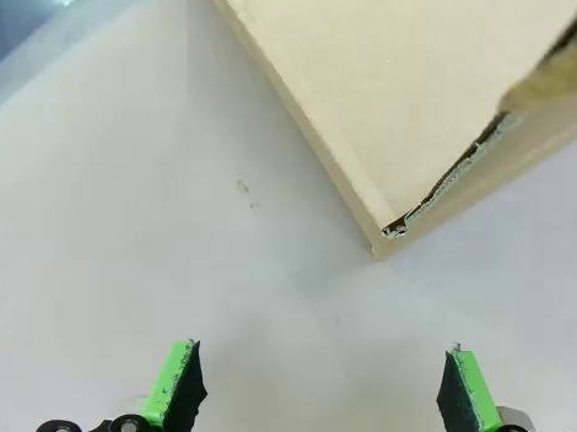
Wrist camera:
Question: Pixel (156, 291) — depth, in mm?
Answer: 254 mm

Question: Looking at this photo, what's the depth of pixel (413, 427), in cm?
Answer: 21.8 cm

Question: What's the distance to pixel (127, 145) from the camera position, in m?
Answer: 0.273 m

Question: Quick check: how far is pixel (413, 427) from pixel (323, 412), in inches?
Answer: 2.0 in

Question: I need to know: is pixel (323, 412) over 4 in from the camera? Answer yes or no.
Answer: yes

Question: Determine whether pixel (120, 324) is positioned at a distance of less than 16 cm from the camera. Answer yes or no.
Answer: no

